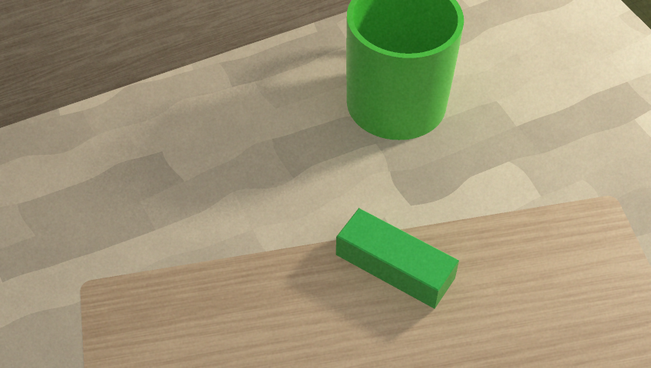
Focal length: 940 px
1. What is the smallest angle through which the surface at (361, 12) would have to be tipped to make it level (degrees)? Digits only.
89
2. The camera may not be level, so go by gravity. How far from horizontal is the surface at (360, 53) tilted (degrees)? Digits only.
89
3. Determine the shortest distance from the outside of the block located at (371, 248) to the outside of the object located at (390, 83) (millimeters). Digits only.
94
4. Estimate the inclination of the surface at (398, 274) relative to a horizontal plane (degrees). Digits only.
89
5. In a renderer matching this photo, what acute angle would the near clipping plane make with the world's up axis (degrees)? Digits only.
52
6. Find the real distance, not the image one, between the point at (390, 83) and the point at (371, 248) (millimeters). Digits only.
135
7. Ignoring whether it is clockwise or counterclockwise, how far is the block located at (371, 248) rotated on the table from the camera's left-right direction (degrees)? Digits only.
33
